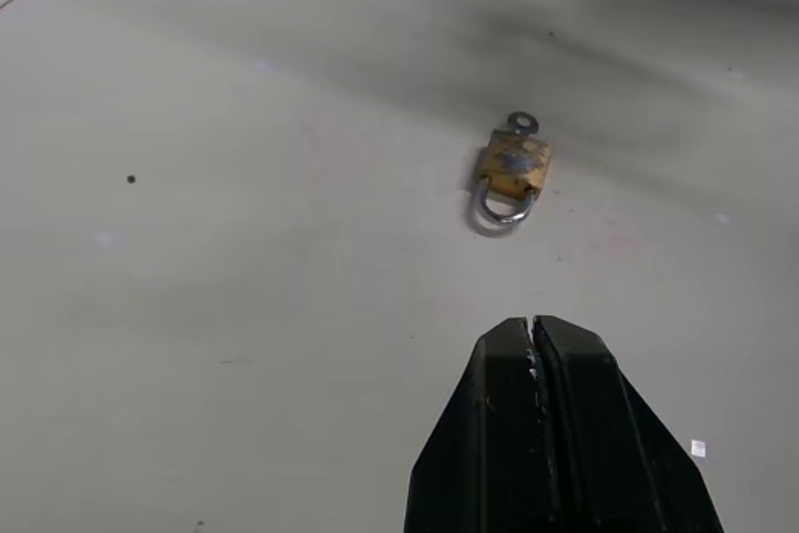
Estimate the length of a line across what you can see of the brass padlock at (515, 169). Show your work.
Physical size ≈ 2.2 cm
Opposite edges: (482, 158), (544, 179)
Apparent size = sqrt((544 - 482)^2 + (179 - 158)^2) = 65 px
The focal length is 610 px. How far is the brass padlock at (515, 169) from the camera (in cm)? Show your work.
Distance from the camera = focal length * physical size / apparent size = 610 * 2.2 / 65 = 20.6 cm
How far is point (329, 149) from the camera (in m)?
0.207
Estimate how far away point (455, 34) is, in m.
0.254
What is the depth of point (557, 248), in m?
0.199
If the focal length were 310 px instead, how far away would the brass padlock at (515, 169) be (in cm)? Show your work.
Distance from the camera = focal length * physical size / apparent size = 310 * 2.2 / 65 = 10.5 cm
